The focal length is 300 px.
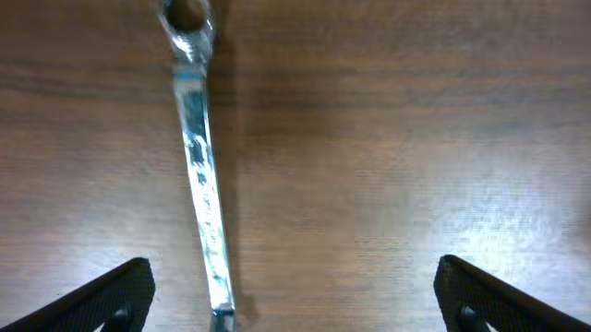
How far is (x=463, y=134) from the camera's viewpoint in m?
0.125

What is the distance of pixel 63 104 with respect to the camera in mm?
116

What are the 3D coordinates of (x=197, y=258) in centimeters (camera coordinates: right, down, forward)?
(-4.7, 4.3, 14.1)

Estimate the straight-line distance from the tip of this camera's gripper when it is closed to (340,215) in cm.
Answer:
4.7

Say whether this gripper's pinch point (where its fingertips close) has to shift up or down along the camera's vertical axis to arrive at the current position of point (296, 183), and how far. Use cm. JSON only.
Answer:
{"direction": "up", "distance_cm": 2.7}

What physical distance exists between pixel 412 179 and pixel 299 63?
0.069 meters

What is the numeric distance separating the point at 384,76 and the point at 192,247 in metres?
0.112

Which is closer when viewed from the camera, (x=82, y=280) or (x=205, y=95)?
(x=205, y=95)

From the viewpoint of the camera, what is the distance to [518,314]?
0.062 m

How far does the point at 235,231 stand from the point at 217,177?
2.9 cm

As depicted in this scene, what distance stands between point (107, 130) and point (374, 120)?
0.353ft

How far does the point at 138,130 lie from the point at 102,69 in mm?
25

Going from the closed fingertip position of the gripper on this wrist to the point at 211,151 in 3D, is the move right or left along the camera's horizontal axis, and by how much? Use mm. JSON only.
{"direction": "left", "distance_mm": 32}

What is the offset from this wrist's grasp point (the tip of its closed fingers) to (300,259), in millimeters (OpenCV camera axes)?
(3, 11, 48)

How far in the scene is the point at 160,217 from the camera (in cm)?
13.3

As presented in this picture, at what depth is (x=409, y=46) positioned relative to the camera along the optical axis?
11.3 centimetres

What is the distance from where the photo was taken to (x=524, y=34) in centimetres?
11.3

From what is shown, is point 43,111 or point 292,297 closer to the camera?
point 43,111

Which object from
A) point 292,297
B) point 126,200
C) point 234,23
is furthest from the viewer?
point 292,297

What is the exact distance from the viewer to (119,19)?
0.350 ft

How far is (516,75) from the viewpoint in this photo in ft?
0.386

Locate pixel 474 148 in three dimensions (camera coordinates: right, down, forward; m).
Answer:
(0.076, -0.008, 0.127)

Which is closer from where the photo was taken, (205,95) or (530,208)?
(205,95)

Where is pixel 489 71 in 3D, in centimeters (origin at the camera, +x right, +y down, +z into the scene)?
(7.6, -3.7, 11.7)

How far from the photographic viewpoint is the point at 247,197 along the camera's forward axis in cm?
13.1

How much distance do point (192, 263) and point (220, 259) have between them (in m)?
0.018

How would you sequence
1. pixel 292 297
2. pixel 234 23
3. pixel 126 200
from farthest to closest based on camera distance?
pixel 292 297 > pixel 126 200 > pixel 234 23
